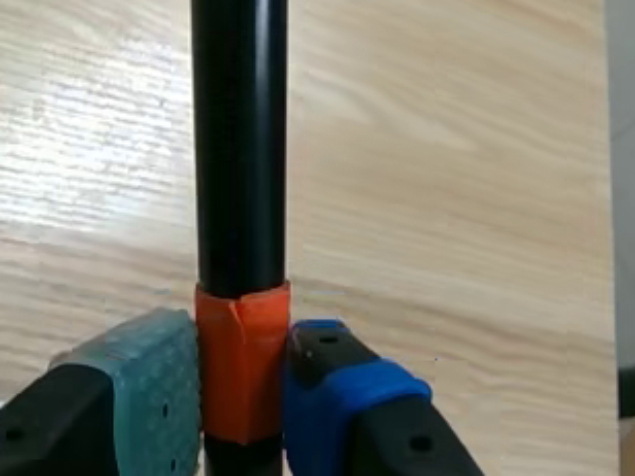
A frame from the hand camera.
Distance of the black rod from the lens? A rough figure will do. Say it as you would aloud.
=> One hundred eight millimetres
